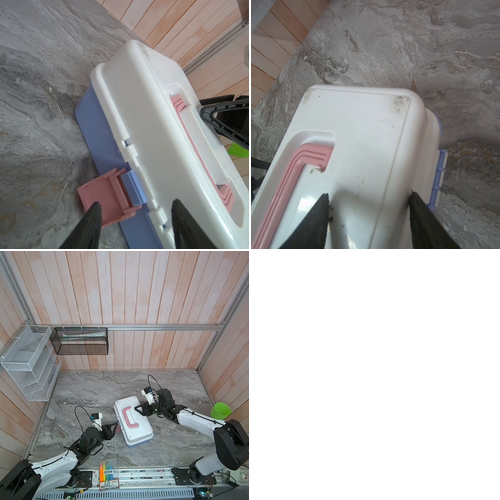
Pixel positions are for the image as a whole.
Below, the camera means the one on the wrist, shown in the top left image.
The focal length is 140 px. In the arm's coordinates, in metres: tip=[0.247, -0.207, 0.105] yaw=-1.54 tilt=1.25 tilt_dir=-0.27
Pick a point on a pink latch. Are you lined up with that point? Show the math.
Pink latch: pixel (96, 192)
Going straight down, the gripper lands at: (74, 223)
Error right in the picture: about 0.002 m
Error up in the picture: about 0.023 m
Picture right, in the arm's axes = (cos(yaw), sin(yaw)) = (cos(-1.54), sin(-1.54)) = (0.031, -1.000)
Picture up, in the arm's axes = (-sin(yaw), cos(yaw)) = (1.000, 0.031)
Move = error right * picture right + error up * picture up = 0.002 * (0.031, -1.000) + 0.023 * (1.000, 0.031) = (0.023, -0.001) m
New position = tip + move = (0.247, -0.207) + (0.023, -0.001) = (0.270, -0.208) m
Length of the move = sqrt(0.023^2 + (-0.001)^2) = 0.023 m
Lined up (within 0.02 m)? 0.023 >= 0.02, so no
